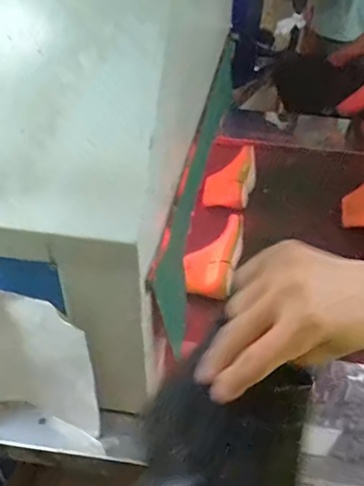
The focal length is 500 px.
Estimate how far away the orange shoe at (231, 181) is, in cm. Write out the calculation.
Edges: (243, 145), (243, 209)
True span across the view ≈ 16.7 cm
Apparent span = 209 - 145 = 64 px
Depth = focal length * true span / apparent span = 500 * 16.7 / 64 = 130.5 cm
